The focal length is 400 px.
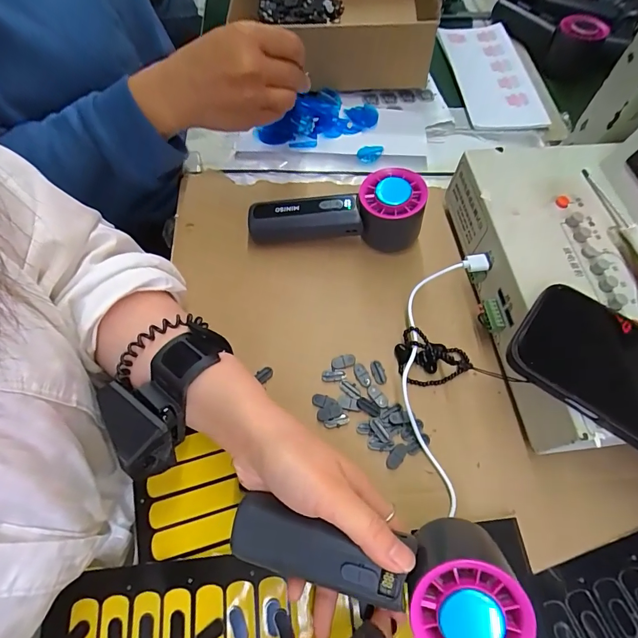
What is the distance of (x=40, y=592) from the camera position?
193 mm

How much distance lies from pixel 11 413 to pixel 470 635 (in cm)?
24.3

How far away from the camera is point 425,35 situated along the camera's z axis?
449mm

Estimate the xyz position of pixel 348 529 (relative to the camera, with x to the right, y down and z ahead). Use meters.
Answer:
(0.015, 0.108, 0.205)

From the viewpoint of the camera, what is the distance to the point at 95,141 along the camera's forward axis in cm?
35.0

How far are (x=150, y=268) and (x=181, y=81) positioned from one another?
171mm

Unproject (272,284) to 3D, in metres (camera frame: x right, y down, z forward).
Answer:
(-0.047, -0.034, 0.396)

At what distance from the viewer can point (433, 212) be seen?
16.25 inches

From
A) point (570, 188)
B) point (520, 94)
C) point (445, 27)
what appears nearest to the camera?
point (570, 188)

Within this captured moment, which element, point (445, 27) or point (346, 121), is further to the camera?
point (445, 27)

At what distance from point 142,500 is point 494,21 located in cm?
73.8

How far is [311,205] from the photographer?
0.35 metres

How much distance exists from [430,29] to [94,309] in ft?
1.45

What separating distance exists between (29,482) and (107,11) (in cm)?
46.0

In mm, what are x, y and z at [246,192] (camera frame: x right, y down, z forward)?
(-74, -129, 405)

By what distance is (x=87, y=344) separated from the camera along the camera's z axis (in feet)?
0.89

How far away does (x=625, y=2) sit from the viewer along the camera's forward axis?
1.957ft

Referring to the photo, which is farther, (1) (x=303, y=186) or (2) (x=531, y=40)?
(2) (x=531, y=40)

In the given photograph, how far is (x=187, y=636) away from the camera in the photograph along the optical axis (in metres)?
0.24

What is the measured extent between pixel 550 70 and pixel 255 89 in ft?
1.40

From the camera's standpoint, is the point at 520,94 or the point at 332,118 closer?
the point at 332,118

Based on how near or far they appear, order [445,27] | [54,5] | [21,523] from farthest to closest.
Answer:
[445,27], [54,5], [21,523]

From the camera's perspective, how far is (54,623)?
0.800 ft
